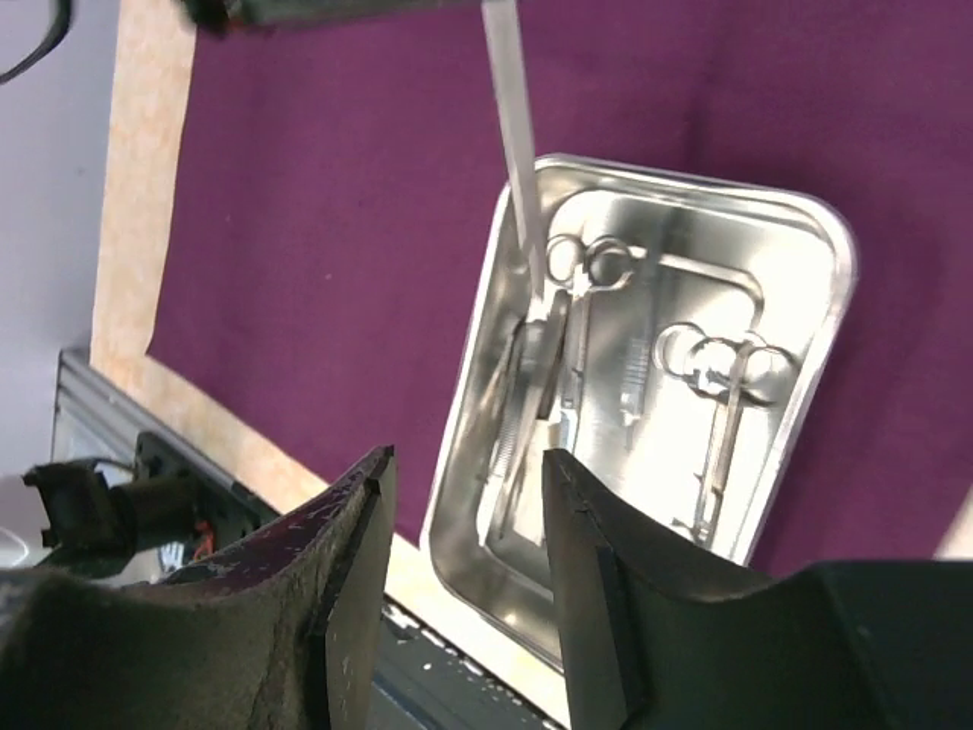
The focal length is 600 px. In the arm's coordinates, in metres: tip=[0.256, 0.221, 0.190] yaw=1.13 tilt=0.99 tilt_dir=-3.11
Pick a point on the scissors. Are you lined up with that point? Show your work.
Scissors: at (599, 266)
Spot straight below the gripper: (678, 402)
Gap right in the image ≈ -0.041 m
Gap up in the image ≈ 0.069 m
Image right, in the arm's axes = (cos(yaw), sin(yaw)) = (cos(1.13), sin(1.13)) = (0.427, 0.904)
Image up, in the arm's axes = (-sin(yaw), cos(yaw)) = (-0.904, 0.427)
Move = gap right × image right + gap up × image up = -0.041 × (0.427, 0.904) + 0.069 × (-0.904, 0.427) = (-0.080, -0.008) m
Goal = tip + move = (0.256, 0.221) + (-0.080, -0.008) = (0.176, 0.213) m
Length of the move = √((-0.080)² + (-0.008)²) = 0.080 m
Lined up (within 0.02 m)? 0.080 ≥ 0.02, so no
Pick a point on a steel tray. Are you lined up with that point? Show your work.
Steel tray: at (757, 266)
Spot straight below the gripper: (678, 402)
Gap right in the image ≈ 0.036 m
Gap up in the image ≈ 0.064 m
Image right, in the arm's axes = (cos(yaw), sin(yaw)) = (cos(1.13), sin(1.13)) = (0.427, 0.904)
Image up, in the arm's axes = (-sin(yaw), cos(yaw)) = (-0.904, 0.427)
Move = gap right × image right + gap up × image up = 0.036 × (0.427, 0.904) + 0.064 × (-0.904, 0.427) = (-0.042, 0.060) m
Goal = tip + move = (0.256, 0.221) + (-0.042, 0.060) = (0.214, 0.281) m
Length of the move = √((-0.042)² + 0.060²) = 0.073 m
Lined up (within 0.02 m)? 0.073 ≥ 0.02, so no
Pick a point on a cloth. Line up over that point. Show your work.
Cloth: at (339, 183)
Spot straight below the gripper: (678, 402)
Gap right in the image ≈ -0.239 m
Gap up in the image ≈ 0.143 m
Image right, in the arm's axes = (cos(yaw), sin(yaw)) = (cos(1.13), sin(1.13)) = (0.427, 0.904)
Image up, in the arm's axes = (-sin(yaw), cos(yaw)) = (-0.904, 0.427)
Move = gap right × image right + gap up × image up = -0.239 × (0.427, 0.904) + 0.143 × (-0.904, 0.427) = (-0.231, -0.155) m
Goal = tip + move = (0.256, 0.221) + (-0.231, -0.155) = (0.025, 0.066) m
Length of the move = √((-0.231)² + (-0.155)²) = 0.278 m
Lined up before moving (within 0.02 m)? 0.278 ≥ 0.02, so no
